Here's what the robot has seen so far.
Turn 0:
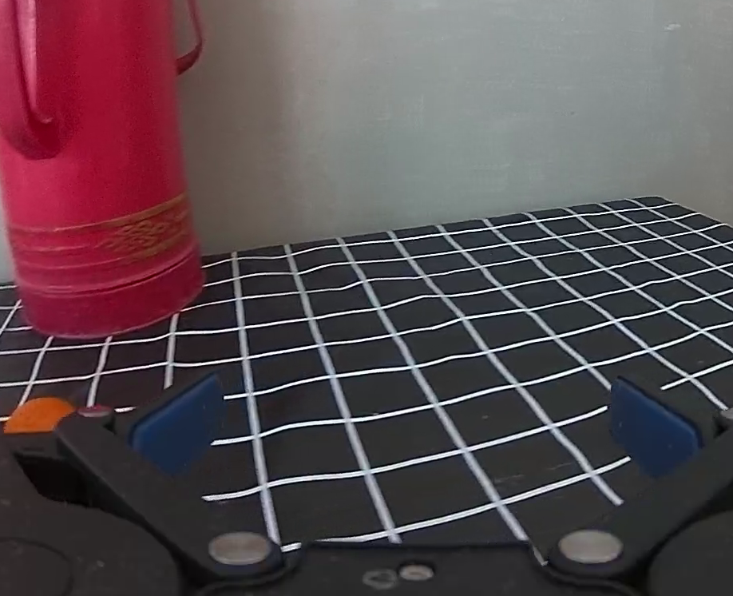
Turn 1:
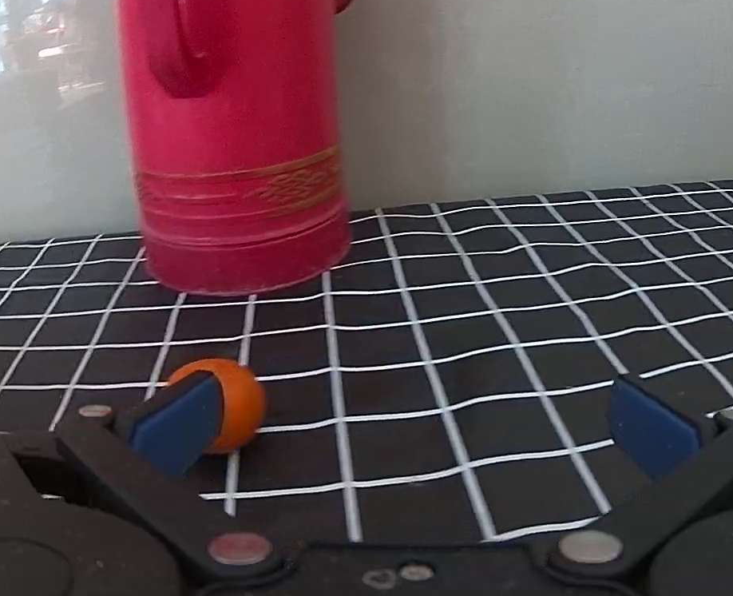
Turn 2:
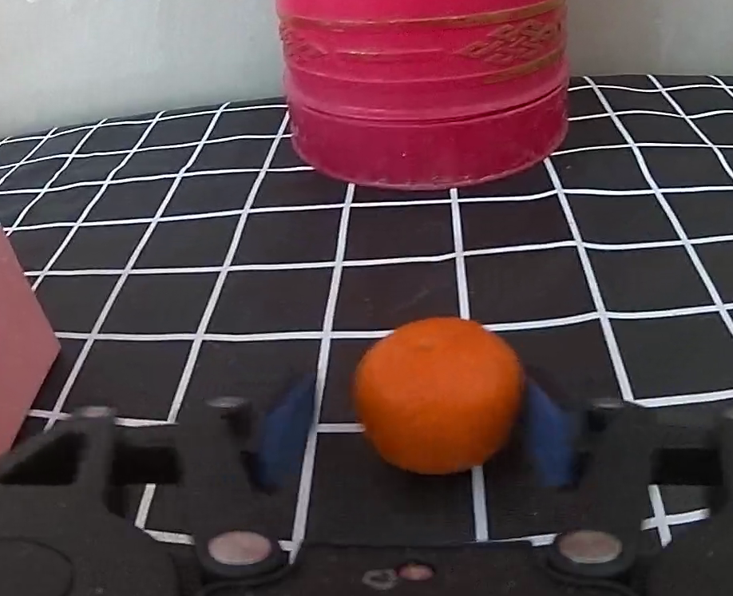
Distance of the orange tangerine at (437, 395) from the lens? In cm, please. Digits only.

12

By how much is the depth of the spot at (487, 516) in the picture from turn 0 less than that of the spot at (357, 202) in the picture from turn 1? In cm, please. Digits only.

27

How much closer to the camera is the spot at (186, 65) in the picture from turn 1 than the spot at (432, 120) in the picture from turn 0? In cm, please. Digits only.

25

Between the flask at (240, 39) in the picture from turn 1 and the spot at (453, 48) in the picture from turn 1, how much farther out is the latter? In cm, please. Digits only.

15

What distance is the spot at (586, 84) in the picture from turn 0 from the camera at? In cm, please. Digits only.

55

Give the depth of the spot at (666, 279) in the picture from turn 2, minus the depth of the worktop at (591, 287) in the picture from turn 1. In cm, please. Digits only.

-15

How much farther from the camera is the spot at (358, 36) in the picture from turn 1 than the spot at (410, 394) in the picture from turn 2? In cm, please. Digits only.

32

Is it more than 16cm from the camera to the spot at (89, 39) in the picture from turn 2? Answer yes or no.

Yes.

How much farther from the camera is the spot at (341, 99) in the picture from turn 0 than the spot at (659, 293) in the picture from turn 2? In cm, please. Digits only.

31

